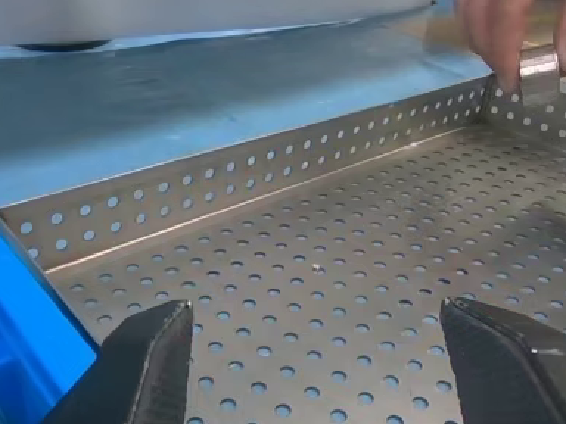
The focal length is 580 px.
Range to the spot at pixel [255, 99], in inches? Approximately 20.0 in
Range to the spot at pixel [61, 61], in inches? Approximately 22.8 in
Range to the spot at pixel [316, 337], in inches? Approximately 9.6 in
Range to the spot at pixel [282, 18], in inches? Approximately 28.8 in
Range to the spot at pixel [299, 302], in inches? Approximately 10.4 in
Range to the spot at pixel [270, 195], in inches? Approximately 14.0 in
